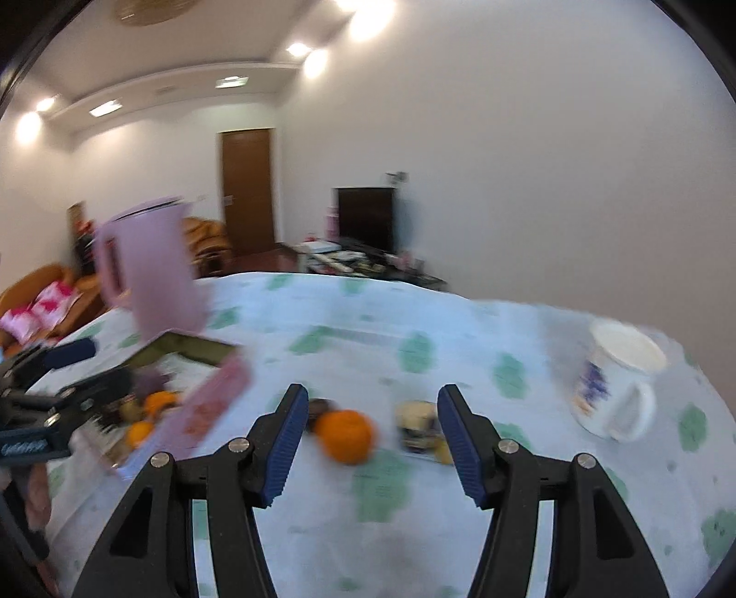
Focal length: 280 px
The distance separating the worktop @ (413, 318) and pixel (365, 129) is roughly 211cm.
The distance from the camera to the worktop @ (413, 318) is 38cm.
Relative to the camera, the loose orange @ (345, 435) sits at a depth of 21cm.
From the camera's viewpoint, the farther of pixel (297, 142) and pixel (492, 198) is pixel (297, 142).
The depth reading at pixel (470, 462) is 7cm.
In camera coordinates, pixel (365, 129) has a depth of 187cm.
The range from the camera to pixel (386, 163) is 179cm.
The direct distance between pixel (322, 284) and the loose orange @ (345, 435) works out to 28cm.
